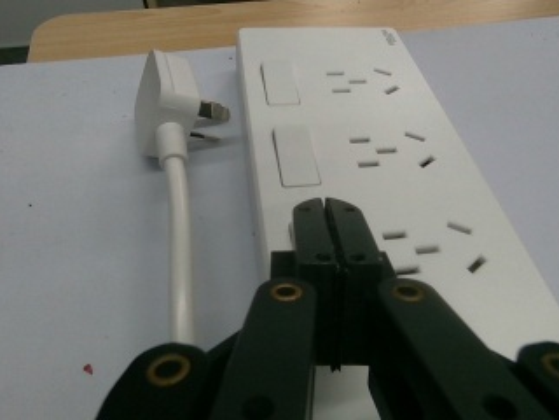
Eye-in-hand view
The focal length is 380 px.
Distance (the spot at pixel x=500, y=263, the white power strip seen at x=404, y=175): 4.3 cm
distance from camera to the white power strip seen at x=404, y=175: 13.9 cm
depth to the spot at pixel x=91, y=179: 16.2 cm
depth of the spot at pixel x=62, y=259: 13.9 cm
